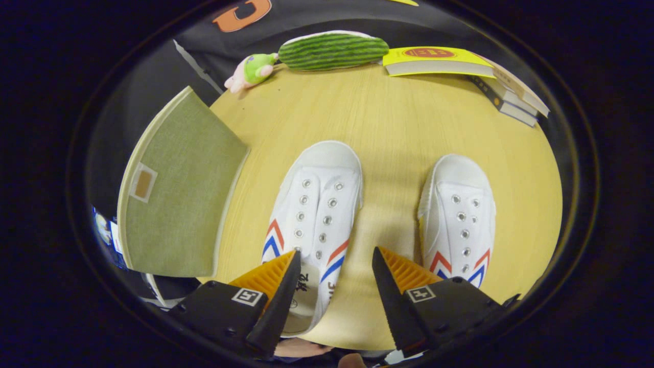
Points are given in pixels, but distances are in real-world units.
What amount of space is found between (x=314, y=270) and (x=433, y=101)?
0.340m

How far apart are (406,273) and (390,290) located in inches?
0.75

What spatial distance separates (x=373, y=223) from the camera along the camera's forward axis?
164mm

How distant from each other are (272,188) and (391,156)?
16.3cm

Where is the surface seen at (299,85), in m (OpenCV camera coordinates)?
(-0.080, -0.291, 0.331)

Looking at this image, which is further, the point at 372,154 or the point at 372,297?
the point at 372,154

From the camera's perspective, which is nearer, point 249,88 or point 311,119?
point 311,119

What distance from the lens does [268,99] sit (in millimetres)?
335

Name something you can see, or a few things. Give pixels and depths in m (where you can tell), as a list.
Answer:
- round wooden desk (388, 128): 0.211 m
- storage box (178, 194)
- yellow-covered book (434, 60)
- long green striped plush cucumber (332, 50)

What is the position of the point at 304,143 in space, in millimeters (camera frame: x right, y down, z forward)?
(-40, -71, 233)

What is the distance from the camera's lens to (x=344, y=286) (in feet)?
0.462

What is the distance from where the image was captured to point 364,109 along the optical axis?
238mm

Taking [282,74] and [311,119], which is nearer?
[311,119]

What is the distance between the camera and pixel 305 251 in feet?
0.451

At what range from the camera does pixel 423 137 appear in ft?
0.626

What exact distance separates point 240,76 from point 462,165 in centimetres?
60.6

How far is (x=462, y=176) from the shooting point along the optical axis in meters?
0.126

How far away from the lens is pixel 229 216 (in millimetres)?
214
